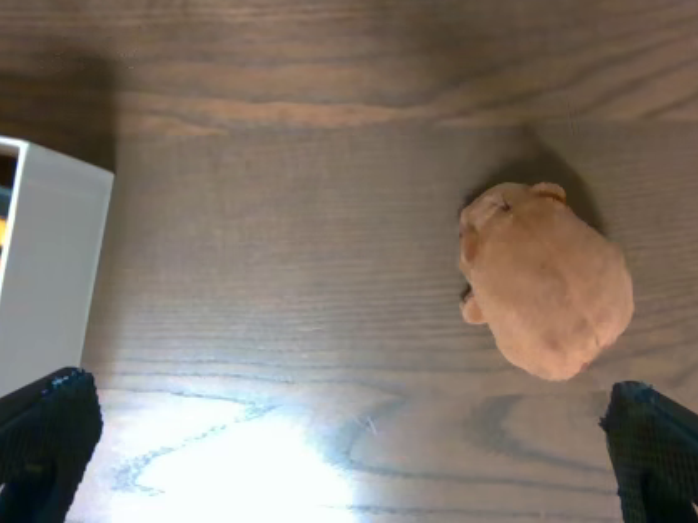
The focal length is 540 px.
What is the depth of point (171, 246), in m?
0.36
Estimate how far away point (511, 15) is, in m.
0.37
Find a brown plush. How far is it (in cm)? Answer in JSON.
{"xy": [548, 278], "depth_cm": 28.2}
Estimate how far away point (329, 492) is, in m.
0.35
